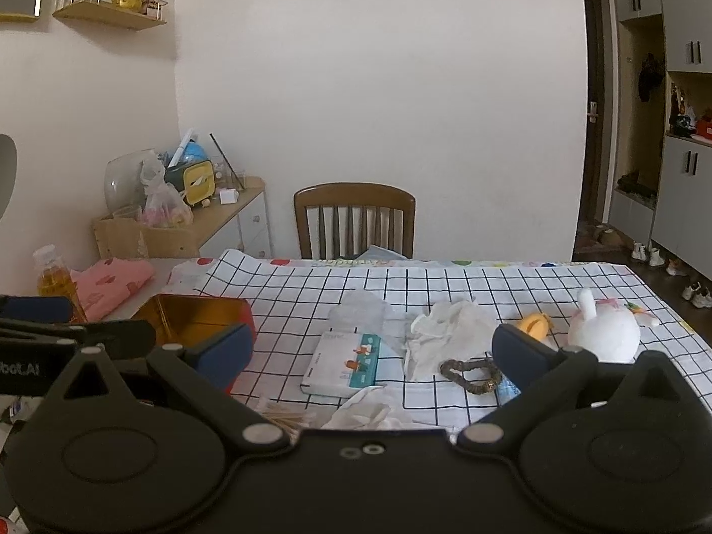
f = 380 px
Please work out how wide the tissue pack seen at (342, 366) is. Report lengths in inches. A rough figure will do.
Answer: ~3 inches
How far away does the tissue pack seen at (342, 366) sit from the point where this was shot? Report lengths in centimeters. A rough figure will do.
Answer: ~46 centimeters
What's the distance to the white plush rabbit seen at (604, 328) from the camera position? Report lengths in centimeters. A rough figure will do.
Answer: ~42 centimeters
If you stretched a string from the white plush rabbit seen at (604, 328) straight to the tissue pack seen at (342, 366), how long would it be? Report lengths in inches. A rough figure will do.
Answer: ~14 inches
